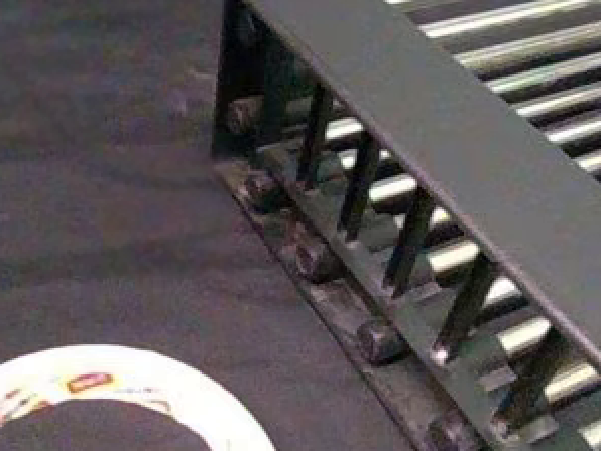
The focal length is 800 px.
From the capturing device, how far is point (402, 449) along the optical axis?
0.20 m

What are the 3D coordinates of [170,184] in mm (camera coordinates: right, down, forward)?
(-44, -14, 263)

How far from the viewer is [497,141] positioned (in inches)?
6.03

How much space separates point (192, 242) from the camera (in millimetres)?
245

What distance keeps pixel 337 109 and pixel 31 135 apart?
0.349 ft

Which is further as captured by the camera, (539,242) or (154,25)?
(154,25)

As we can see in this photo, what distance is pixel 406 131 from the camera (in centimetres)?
15.2

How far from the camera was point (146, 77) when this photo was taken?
0.30 m

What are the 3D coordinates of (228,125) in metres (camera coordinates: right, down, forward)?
(-0.023, -0.032, 0.256)

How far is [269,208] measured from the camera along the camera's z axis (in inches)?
9.92

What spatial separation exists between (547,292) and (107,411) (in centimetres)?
11.9

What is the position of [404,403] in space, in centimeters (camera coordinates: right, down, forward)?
(2.7, 4.6, 20.7)

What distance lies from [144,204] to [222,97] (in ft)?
0.14

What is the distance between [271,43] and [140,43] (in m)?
0.11

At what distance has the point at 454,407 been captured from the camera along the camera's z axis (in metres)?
0.20

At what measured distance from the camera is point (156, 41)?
32.5cm

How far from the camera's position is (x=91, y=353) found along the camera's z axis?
198 millimetres

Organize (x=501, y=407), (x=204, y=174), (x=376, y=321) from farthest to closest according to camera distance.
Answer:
(x=204, y=174), (x=376, y=321), (x=501, y=407)

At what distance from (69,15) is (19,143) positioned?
88 millimetres

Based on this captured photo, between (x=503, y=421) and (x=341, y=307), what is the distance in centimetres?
6.0

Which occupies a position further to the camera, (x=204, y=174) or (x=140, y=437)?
(x=204, y=174)

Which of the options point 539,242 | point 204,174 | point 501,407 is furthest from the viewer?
point 204,174

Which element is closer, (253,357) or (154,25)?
(253,357)
